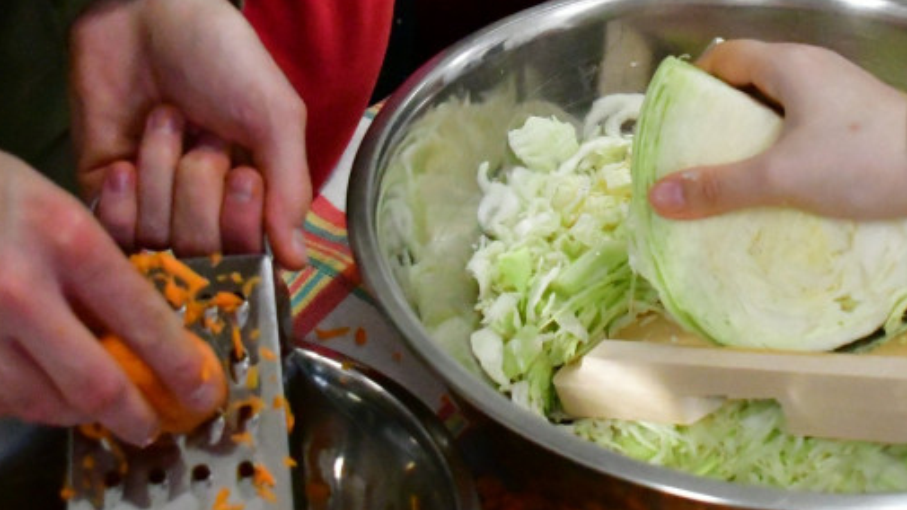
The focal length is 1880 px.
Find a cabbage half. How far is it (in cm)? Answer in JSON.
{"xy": [773, 246], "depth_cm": 85.6}
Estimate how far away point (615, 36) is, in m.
1.02
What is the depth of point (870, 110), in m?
0.85
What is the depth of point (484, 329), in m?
0.90
